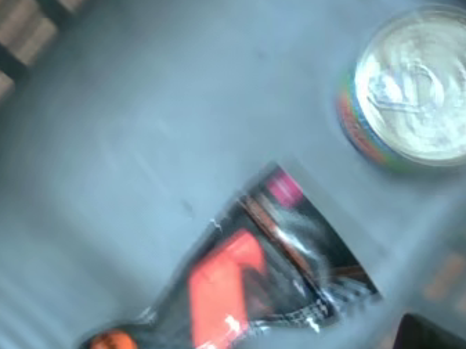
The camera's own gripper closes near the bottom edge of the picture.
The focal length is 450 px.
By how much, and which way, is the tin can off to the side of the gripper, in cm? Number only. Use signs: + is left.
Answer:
-14.3
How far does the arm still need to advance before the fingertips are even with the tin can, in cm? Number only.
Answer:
17.1
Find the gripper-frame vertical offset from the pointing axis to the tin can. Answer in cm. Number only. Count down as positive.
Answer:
-0.5
